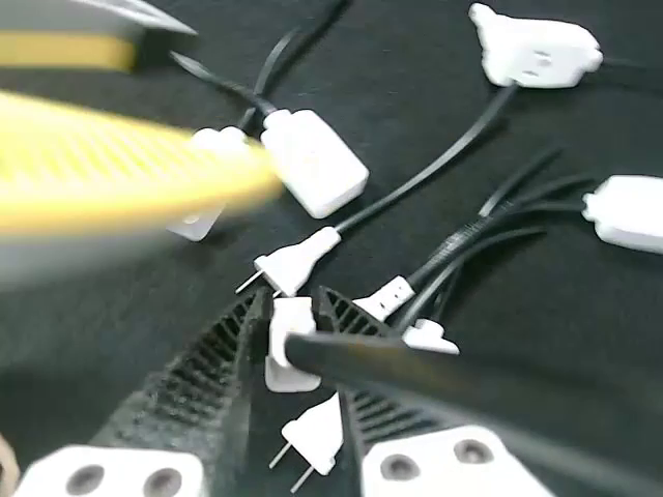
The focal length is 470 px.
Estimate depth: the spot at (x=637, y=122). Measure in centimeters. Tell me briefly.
Approximately 26.0 centimeters.
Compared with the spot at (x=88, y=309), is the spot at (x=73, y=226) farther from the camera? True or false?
False
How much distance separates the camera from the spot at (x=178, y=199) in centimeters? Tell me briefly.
The depth is 7.8 centimeters.
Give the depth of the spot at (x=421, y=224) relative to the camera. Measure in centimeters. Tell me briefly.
The camera is 23.3 centimeters from the spot at (x=421, y=224).
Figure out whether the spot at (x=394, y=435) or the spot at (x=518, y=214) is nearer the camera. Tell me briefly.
Pretty sure it's the spot at (x=394, y=435).
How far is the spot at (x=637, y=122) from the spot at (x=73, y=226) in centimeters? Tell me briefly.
Around 29.1 centimeters.
